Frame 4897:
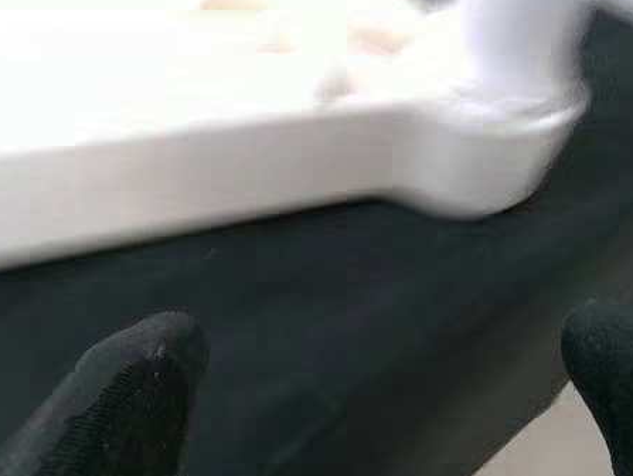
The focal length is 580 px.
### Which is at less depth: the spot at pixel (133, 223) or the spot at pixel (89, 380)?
The spot at pixel (89, 380).

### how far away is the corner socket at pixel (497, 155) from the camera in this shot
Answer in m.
0.206 metres.

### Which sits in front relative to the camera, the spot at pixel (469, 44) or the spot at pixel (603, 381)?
The spot at pixel (603, 381).

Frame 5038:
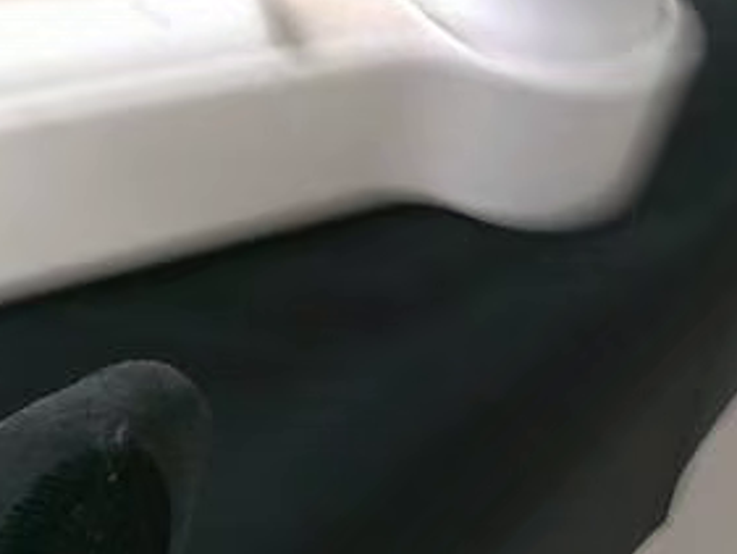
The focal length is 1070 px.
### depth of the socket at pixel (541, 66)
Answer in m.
0.199 metres.

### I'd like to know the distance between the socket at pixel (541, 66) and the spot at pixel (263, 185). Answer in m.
0.056 metres.

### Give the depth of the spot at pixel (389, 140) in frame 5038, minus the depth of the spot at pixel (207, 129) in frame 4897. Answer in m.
0.026 metres.

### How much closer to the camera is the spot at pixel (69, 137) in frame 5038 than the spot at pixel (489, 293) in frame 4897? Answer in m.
0.031 metres.

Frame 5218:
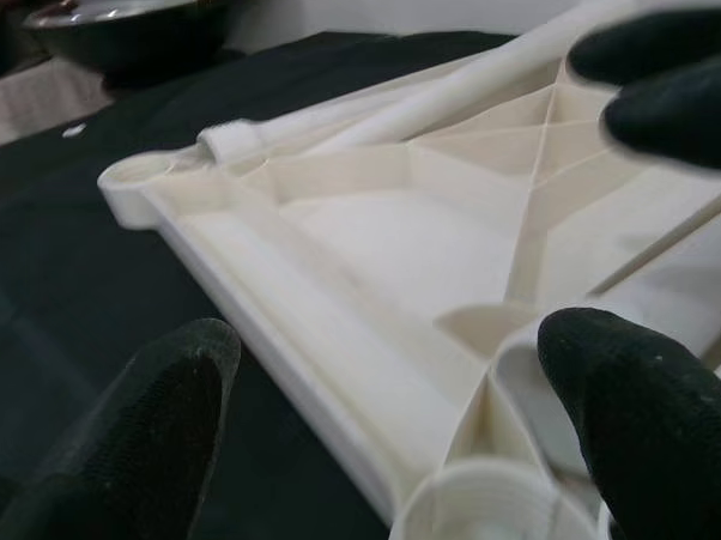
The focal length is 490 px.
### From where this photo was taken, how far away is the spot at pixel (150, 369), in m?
0.073 metres.

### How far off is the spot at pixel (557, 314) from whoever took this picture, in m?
0.101 metres.

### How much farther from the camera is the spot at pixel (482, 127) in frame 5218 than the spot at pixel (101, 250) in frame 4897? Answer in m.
0.195 metres.

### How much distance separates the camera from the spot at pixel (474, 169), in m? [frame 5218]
0.325 metres.

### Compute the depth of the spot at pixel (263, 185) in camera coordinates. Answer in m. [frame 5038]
0.196 metres.

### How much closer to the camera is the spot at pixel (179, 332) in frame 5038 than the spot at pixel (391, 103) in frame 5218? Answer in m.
0.202 metres.

